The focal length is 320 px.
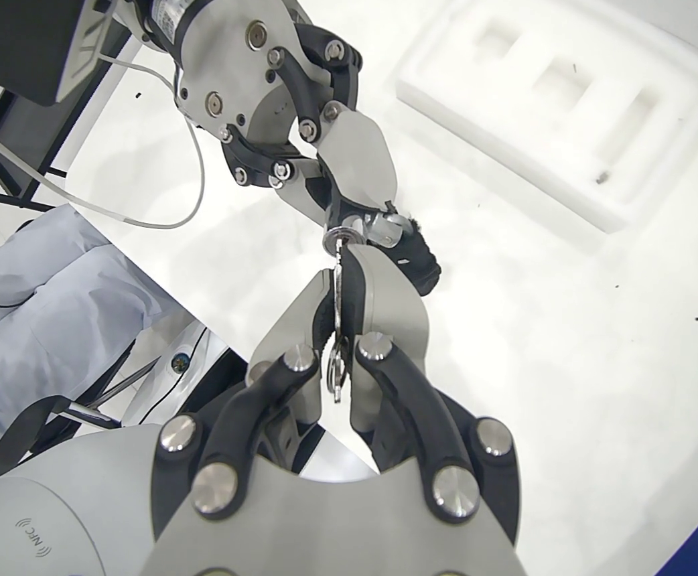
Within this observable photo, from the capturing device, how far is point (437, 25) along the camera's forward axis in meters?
0.345

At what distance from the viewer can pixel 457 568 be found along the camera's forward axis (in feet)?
0.164

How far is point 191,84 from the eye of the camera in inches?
6.33

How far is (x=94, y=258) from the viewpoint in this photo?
0.596 m

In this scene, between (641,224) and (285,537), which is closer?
(285,537)

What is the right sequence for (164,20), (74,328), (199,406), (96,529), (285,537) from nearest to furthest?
(285,537), (164,20), (96,529), (74,328), (199,406)

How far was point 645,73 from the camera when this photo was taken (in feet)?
0.986

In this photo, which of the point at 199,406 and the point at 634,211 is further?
the point at 199,406

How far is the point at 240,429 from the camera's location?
70 millimetres

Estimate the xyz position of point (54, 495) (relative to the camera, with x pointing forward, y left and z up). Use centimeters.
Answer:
(28.3, 27.3, -19.4)

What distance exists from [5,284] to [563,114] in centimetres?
95.8

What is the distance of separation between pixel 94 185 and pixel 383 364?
0.615 metres

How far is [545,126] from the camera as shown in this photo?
32.6cm

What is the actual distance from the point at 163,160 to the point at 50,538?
0.459 m

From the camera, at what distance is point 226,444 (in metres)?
0.067

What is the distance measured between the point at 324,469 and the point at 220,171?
2.007ft

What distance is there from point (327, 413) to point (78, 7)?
407 millimetres

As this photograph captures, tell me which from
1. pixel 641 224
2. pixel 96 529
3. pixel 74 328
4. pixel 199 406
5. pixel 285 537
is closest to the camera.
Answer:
pixel 285 537

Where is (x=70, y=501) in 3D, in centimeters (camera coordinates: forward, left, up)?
(28.5, 25.9, -20.0)

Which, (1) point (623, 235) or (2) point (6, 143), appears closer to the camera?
(1) point (623, 235)

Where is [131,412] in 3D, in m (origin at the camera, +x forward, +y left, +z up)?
(0.774, 0.530, -0.304)

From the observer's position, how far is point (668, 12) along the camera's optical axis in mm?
804

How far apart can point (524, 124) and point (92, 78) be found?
3.240 ft
